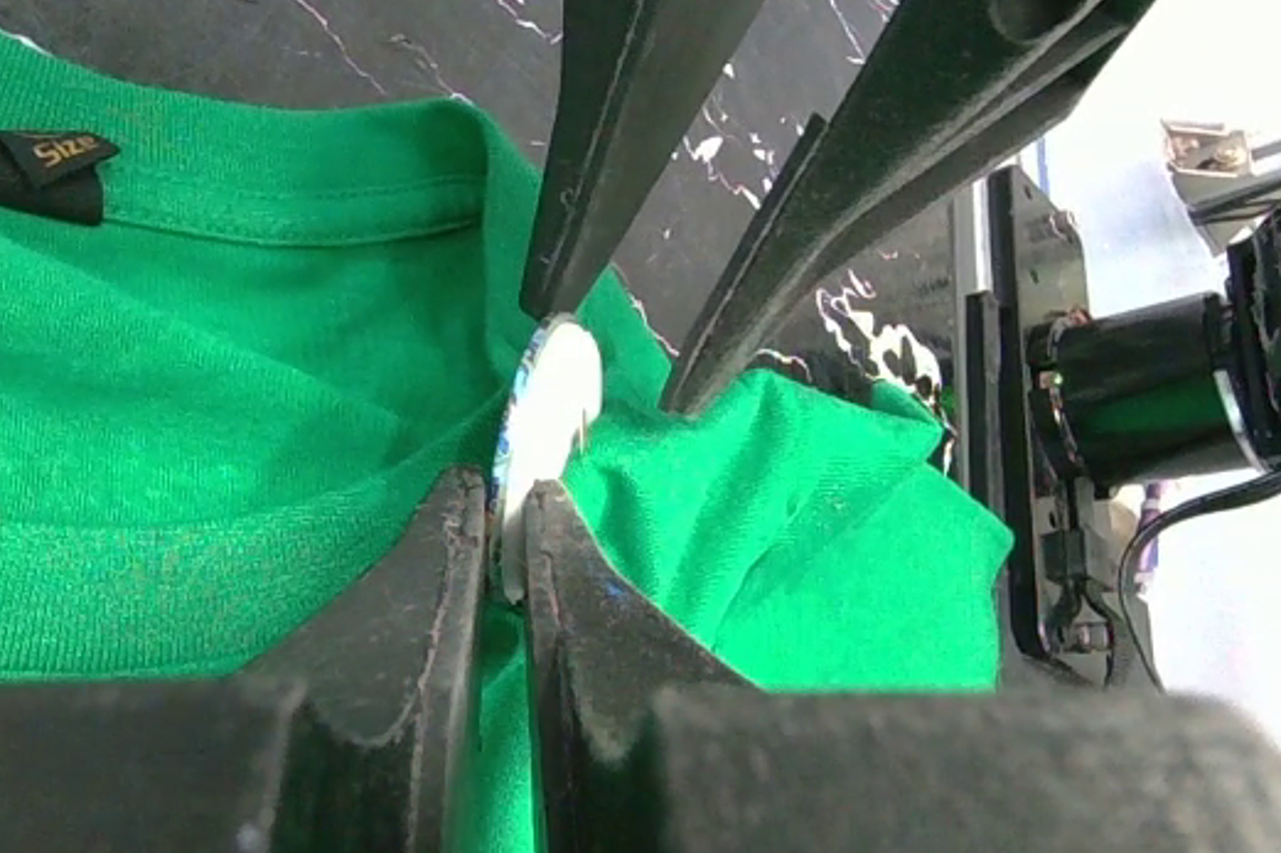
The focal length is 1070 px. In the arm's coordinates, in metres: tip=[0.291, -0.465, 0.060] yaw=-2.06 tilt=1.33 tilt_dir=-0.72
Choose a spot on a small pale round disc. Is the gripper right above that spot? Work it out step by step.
Small pale round disc: pixel (556, 384)
Going straight down, the gripper lands at: (362, 532)
Gap right in the image ~ 0.001 m
Gap up in the image ~ 0.014 m
Image right, in the arm's axes = (cos(yaw), sin(yaw)) = (cos(-2.06), sin(-2.06)) = (-0.470, -0.883)
Image up, in the arm's axes = (-sin(yaw), cos(yaw)) = (0.883, -0.470)
Move = gap right * image right + gap up * image up = 0.001 * (-0.470, -0.883) + 0.014 * (0.883, -0.470) = (0.012, -0.007) m
Goal = tip + move = (0.291, -0.465) + (0.012, -0.007) = (0.303, -0.472) m
Length of the move = sqrt(0.012**2 + (-0.007)**2) = 0.014 m
Lined up (within 0.02 m)? 0.014 < 0.02, so yes
